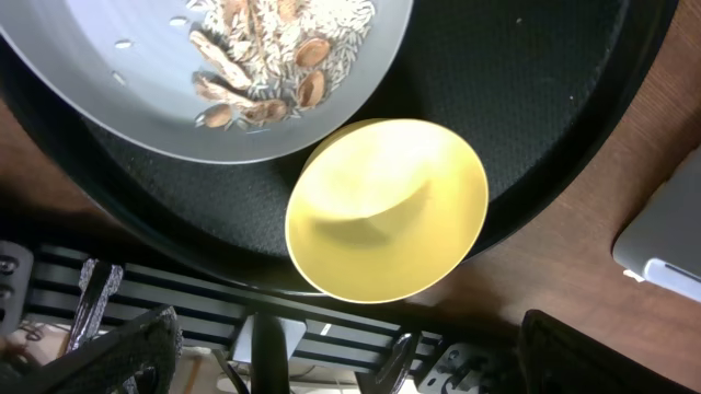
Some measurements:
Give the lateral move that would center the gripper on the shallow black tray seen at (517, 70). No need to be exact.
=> 4 inches to the right.
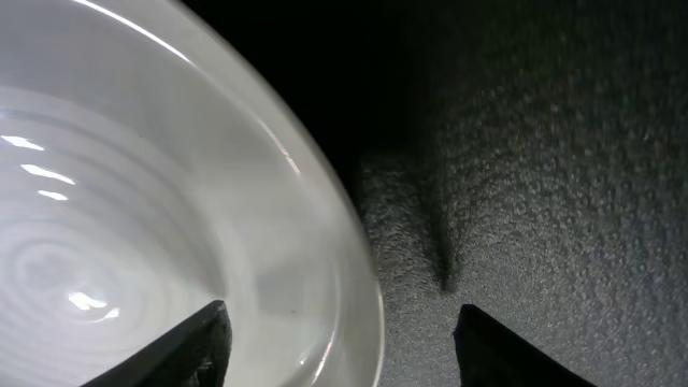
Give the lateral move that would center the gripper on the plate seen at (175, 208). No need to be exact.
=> 2 inches to the left.
